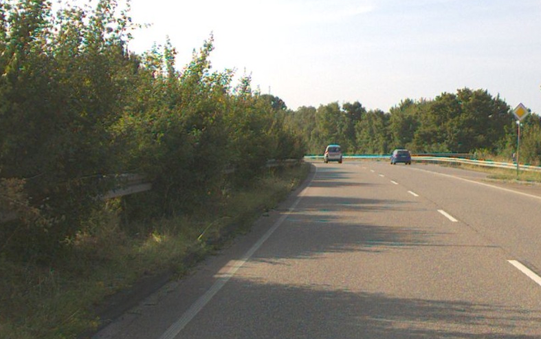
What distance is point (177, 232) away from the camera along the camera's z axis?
1610cm

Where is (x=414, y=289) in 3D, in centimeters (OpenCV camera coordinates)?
(152, 120, 1168)

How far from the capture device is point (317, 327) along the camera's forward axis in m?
9.33

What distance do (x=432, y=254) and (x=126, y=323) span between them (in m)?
6.61

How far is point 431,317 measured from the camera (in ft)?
31.8

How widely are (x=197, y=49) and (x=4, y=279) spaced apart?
10.6 metres

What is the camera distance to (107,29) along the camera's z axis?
12.6m

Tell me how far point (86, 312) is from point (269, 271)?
194 inches

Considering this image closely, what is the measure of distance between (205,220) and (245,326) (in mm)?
9218

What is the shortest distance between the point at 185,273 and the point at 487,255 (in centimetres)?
446

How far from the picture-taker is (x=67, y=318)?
8616 mm

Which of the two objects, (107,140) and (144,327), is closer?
(144,327)

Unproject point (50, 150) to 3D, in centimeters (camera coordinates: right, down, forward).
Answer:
(-191, -16, 998)

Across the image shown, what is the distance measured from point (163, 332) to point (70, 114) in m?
2.42

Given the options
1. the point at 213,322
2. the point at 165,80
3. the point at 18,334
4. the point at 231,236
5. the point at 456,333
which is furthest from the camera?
the point at 165,80

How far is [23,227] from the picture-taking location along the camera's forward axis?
10.9 metres

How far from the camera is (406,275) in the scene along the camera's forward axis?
42.2 ft

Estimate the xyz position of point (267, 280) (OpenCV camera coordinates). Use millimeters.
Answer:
(-35, 1178, 12580)

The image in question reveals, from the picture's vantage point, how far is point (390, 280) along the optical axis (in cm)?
1253

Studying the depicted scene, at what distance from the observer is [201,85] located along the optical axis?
64.0ft

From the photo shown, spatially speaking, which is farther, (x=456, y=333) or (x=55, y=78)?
(x=55, y=78)

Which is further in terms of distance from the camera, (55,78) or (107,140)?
(107,140)

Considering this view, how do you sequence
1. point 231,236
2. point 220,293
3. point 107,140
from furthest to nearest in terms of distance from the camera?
point 231,236
point 107,140
point 220,293
